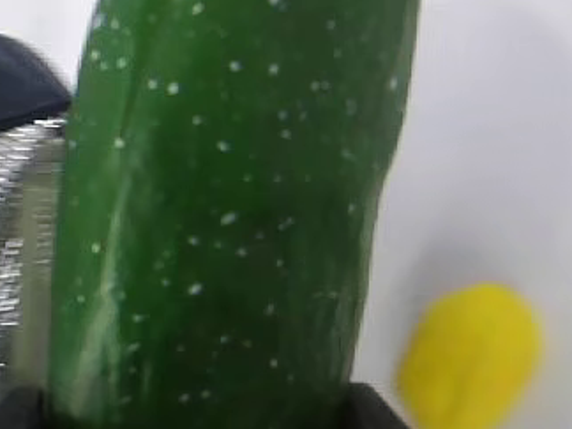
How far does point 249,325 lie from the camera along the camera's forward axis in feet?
0.311

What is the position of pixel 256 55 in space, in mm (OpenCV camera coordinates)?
(-3, -17, 95)

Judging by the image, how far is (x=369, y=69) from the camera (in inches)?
4.02

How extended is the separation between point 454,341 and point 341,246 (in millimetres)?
247

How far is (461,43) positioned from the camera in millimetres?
403

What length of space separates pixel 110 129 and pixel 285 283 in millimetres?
26

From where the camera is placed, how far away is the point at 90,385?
0.096 m

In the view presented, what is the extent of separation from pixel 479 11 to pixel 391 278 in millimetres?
125

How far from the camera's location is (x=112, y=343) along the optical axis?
0.309 feet

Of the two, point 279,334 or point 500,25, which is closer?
point 279,334

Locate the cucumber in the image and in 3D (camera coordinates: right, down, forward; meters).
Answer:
(239,172), at (-0.005, -0.005, 0.094)

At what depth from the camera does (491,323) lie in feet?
1.116

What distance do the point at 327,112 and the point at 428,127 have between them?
310 millimetres

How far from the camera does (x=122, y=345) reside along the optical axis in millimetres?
94

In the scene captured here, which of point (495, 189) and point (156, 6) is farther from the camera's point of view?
point (495, 189)

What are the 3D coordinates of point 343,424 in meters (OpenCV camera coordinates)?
(0.007, 0.026, 0.105)

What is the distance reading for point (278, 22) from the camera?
0.313 ft
